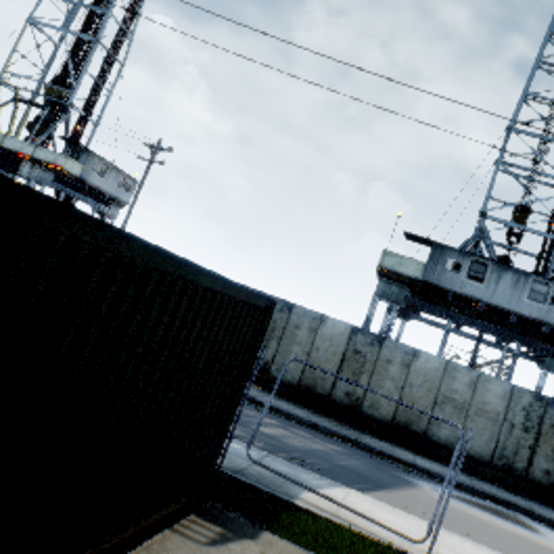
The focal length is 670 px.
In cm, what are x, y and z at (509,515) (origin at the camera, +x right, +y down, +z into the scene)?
(670, 673, 1975)

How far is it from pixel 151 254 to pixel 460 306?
2643 centimetres

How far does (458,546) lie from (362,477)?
4.51 meters

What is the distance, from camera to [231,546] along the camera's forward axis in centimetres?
872

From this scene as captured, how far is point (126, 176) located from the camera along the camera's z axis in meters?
45.7

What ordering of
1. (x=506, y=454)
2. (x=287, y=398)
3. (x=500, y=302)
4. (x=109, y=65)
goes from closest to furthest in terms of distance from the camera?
(x=506, y=454) → (x=287, y=398) → (x=500, y=302) → (x=109, y=65)

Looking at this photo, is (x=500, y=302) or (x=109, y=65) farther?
(x=109, y=65)

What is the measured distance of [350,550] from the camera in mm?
10390

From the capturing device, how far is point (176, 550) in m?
7.98

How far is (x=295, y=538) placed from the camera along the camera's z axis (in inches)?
400

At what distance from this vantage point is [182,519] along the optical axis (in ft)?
29.7

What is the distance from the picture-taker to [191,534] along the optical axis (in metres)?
8.64

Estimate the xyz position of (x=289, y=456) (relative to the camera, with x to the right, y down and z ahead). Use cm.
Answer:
(34, 419, 1654)

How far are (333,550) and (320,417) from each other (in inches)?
566

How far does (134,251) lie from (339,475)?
1256 cm

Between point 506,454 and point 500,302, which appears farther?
point 500,302

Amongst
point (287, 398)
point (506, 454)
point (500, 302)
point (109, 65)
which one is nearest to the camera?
point (506, 454)

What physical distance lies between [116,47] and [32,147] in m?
12.7

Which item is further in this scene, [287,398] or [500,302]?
[500,302]

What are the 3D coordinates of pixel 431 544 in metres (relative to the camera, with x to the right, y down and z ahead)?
(2.55, 4.30, 11.37)

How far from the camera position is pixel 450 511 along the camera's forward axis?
56.4 ft

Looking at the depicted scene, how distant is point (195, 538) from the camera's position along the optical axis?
337 inches

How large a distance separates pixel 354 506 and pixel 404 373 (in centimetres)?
1227
